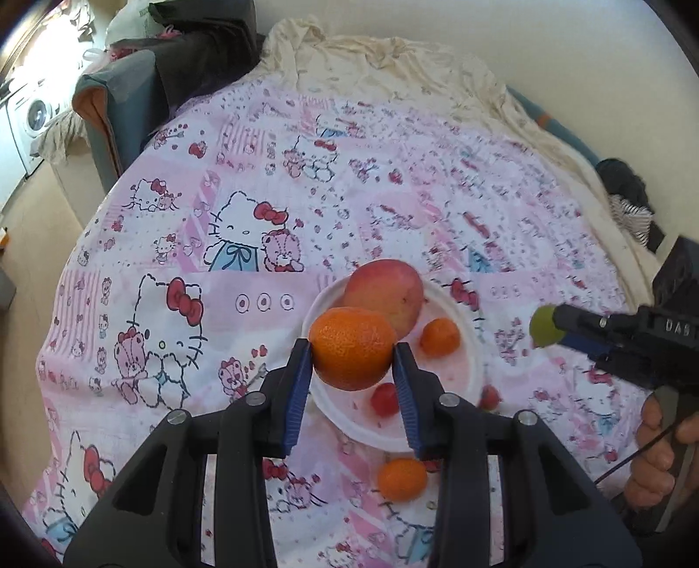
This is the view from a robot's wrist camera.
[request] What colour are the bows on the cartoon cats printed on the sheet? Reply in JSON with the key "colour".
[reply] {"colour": "red"}
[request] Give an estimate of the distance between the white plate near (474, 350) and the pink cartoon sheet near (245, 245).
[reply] 10.9 inches
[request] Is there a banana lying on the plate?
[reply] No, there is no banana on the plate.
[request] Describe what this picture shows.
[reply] A black gripper holds a round orange fruit above a plate of fruit on a Hello Kitty sheet, while a hand at the right holds another black gripper with a small green object at its tip.
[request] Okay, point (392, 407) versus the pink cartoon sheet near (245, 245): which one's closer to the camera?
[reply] Point (392, 407)
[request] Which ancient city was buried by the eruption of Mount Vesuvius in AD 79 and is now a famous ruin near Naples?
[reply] Pompeii
